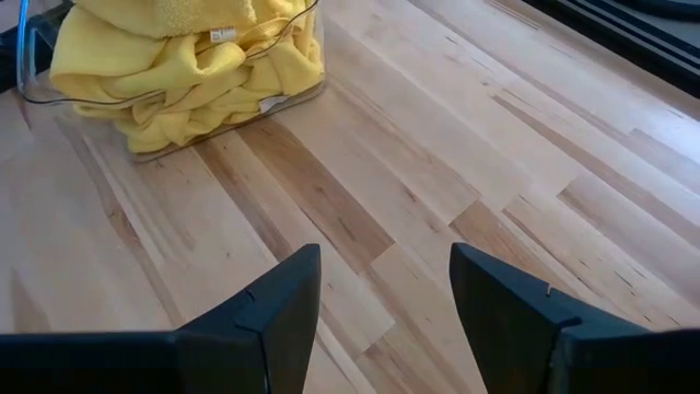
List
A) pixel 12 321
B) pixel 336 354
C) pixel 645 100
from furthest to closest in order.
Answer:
pixel 645 100 > pixel 12 321 > pixel 336 354

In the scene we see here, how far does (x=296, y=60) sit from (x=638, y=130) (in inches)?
13.08

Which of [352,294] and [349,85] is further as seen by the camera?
[349,85]

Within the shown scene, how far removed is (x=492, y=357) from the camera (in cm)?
8.0

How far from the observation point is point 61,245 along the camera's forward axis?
333 mm

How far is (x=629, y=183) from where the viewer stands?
314mm

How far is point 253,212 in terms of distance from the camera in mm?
332

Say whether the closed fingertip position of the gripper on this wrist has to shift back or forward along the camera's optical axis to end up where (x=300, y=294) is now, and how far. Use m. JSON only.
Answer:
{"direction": "back", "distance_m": 0.031}

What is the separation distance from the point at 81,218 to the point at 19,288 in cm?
7.6

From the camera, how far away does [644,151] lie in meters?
0.326

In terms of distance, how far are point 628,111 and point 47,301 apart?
570 mm

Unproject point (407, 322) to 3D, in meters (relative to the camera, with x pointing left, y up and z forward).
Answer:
(-0.040, -0.098, 0.279)

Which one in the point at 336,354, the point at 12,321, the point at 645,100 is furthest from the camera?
the point at 645,100

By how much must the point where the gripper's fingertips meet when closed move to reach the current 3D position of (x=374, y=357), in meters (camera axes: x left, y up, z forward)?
(-0.003, -0.103, 0.161)

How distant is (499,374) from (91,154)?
0.444 metres

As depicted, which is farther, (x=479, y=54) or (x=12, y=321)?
(x=479, y=54)

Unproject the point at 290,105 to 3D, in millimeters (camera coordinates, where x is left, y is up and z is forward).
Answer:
(71, 100, 383)

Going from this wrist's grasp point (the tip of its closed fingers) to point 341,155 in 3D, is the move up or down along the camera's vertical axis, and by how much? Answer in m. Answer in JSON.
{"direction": "up", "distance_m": 0.060}

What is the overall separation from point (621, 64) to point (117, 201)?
538mm

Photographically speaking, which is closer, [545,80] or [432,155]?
[432,155]

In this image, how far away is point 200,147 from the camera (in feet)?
1.215

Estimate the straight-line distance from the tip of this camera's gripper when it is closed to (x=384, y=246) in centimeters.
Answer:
20.0

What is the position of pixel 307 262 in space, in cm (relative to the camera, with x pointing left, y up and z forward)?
(1.2, -1.6, 8.9)

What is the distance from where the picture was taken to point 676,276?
0.278 metres

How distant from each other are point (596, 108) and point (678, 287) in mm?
176

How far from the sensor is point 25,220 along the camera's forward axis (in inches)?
13.69

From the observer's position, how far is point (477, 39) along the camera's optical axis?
1.324 feet
